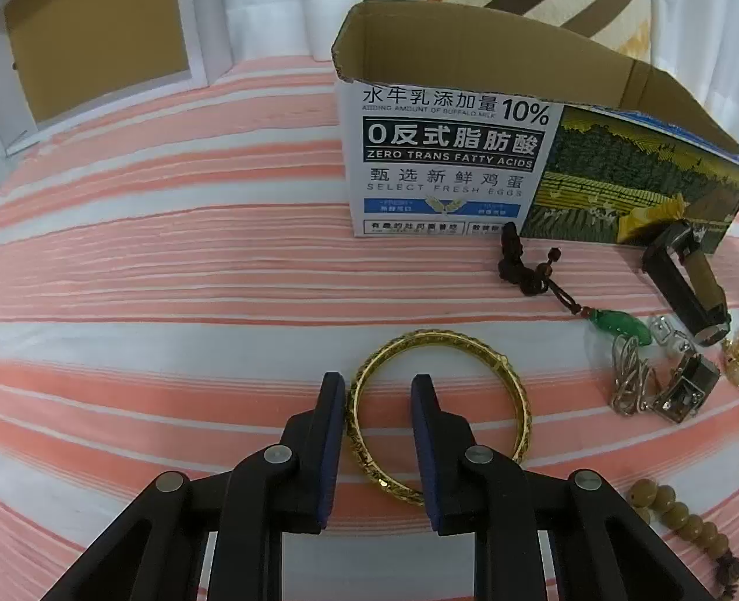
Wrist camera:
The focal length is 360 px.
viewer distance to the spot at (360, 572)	88 mm.
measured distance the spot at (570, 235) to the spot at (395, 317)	112 mm.
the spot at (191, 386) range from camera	127 mm.
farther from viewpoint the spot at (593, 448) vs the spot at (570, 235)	The spot at (570, 235).
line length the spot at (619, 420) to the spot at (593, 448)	19 mm.
